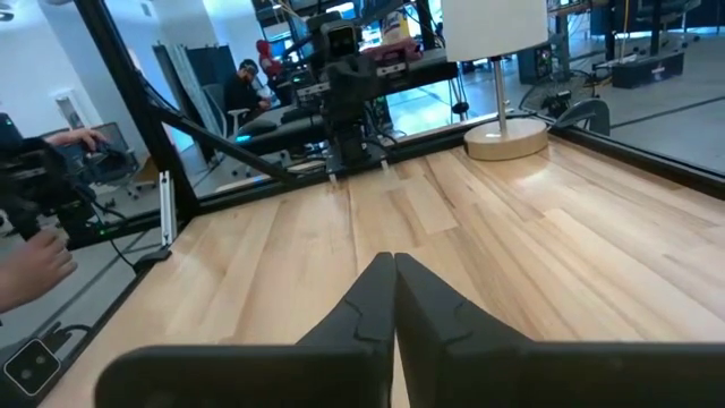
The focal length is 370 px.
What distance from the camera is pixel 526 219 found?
44.0 cm

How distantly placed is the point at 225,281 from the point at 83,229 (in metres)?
0.478

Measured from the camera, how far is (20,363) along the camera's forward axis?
1.177ft

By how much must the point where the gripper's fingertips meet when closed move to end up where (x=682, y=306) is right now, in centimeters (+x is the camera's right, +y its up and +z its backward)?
(23.5, -5.8, -16.8)

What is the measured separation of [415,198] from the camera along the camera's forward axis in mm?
568

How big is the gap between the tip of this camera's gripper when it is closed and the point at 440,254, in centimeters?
32.3

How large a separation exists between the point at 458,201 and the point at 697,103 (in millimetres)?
3341

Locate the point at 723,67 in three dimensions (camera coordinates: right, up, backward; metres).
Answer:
(3.226, 1.219, -3.248)

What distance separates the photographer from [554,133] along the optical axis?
0.649 meters

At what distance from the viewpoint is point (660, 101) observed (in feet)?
9.630

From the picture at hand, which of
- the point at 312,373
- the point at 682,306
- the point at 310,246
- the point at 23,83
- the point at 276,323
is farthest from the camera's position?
the point at 23,83

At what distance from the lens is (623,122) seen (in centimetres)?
276.7

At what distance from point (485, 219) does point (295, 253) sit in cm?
25.6

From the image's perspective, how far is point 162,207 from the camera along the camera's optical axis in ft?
2.249

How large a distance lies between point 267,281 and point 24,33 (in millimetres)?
4913

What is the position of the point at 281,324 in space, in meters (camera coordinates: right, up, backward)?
(-0.080, -0.122, -0.377)

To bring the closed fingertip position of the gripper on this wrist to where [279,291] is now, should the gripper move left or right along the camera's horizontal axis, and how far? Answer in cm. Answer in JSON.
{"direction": "left", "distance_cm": 10.5}

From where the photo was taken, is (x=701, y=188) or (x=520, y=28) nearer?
(x=701, y=188)

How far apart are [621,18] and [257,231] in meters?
4.457

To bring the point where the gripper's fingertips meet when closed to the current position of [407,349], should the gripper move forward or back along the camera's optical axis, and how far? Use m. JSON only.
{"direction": "back", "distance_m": 0.022}

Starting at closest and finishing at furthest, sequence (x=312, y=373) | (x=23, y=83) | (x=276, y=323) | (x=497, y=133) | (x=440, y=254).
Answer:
(x=312, y=373), (x=276, y=323), (x=440, y=254), (x=497, y=133), (x=23, y=83)

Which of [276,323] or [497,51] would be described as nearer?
[276,323]

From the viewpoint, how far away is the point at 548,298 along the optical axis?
0.318 meters

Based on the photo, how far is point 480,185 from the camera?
555 mm

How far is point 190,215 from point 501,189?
1.944ft

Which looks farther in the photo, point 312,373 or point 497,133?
point 497,133

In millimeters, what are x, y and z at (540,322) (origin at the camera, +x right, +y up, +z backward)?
(148, -95, -297)
